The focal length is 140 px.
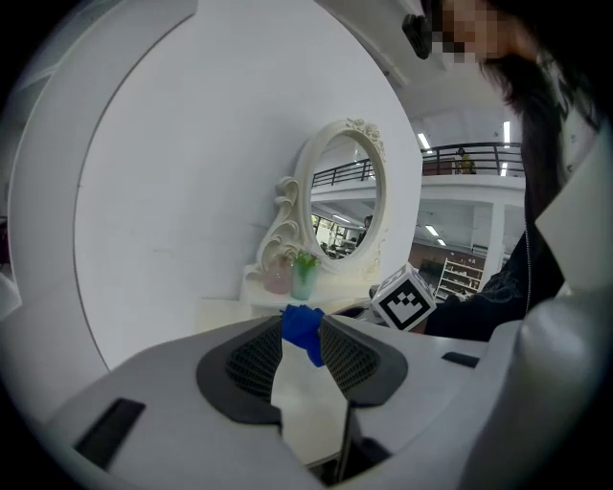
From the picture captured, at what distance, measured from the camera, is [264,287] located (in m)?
0.387

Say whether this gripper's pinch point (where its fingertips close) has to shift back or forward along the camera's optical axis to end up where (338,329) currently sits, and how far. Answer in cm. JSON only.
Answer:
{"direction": "back", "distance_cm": 2.3}

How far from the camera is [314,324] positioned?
0.804 feet

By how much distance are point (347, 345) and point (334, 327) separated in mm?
16

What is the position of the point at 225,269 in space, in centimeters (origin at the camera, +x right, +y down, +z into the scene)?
(-24.6, 8.1, 42.3)

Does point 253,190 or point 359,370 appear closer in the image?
point 359,370

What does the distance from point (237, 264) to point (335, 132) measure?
585mm

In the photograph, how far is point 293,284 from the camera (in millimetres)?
380

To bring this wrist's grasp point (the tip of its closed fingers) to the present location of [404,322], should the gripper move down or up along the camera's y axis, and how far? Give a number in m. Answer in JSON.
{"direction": "down", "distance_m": 0.050}

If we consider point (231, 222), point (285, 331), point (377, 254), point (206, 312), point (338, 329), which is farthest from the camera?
point (377, 254)

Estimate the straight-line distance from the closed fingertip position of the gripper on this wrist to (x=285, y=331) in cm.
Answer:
17.7

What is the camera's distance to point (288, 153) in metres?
0.444

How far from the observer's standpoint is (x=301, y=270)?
14.77 inches

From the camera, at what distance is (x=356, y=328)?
0.082m

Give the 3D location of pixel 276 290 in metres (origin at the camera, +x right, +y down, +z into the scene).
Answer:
(-0.074, 0.128, 0.382)

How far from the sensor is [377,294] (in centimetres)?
18.6

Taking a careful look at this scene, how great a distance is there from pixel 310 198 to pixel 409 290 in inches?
16.04

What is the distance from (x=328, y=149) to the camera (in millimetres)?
490

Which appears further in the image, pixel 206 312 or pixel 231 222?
pixel 231 222

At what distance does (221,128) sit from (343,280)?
73.4 centimetres

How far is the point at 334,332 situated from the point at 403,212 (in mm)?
1057

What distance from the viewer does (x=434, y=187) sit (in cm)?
216.8

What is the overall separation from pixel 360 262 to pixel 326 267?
21.3 cm

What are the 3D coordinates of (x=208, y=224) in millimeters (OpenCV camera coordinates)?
(-278, -57, 379)

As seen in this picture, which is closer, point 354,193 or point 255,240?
point 255,240

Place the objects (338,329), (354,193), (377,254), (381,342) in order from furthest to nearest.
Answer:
(377,254) > (354,193) > (338,329) > (381,342)

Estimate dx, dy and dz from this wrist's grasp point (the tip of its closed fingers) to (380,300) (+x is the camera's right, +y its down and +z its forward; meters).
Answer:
(0.095, 0.021, 0.062)
